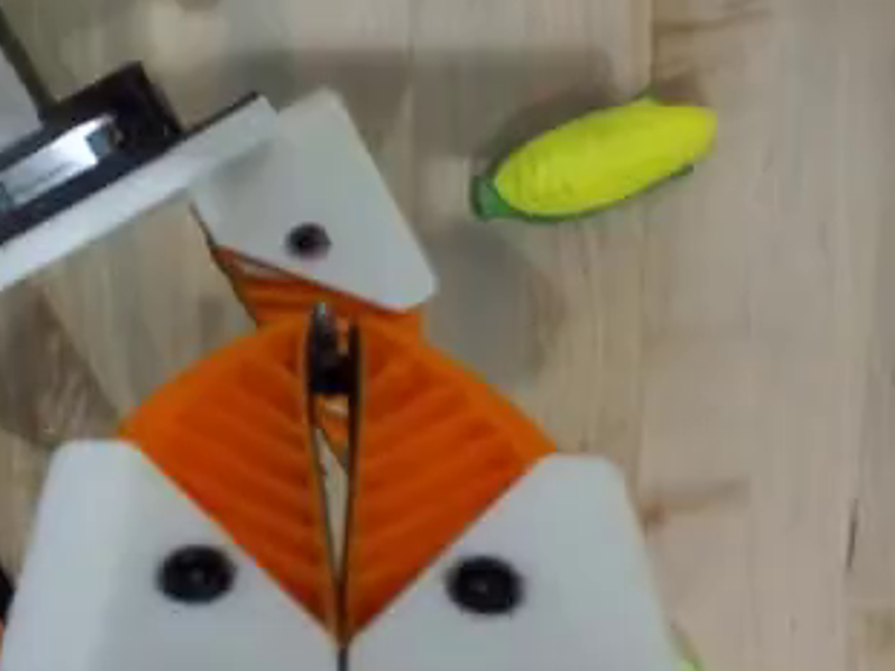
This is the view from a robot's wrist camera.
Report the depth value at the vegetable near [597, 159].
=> 380 millimetres
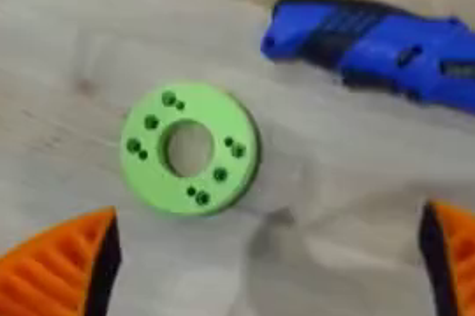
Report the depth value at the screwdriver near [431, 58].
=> 374 millimetres
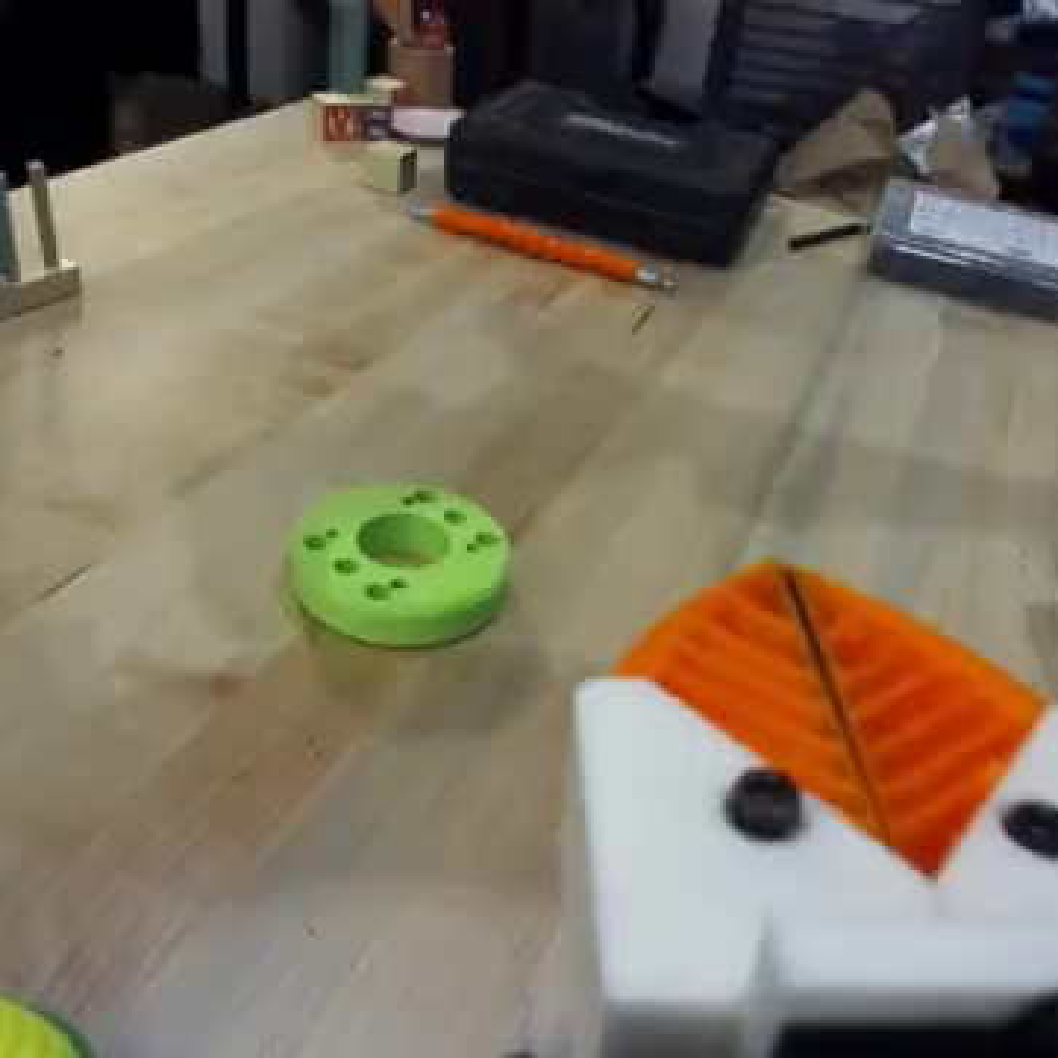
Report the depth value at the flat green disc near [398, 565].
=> 446 millimetres
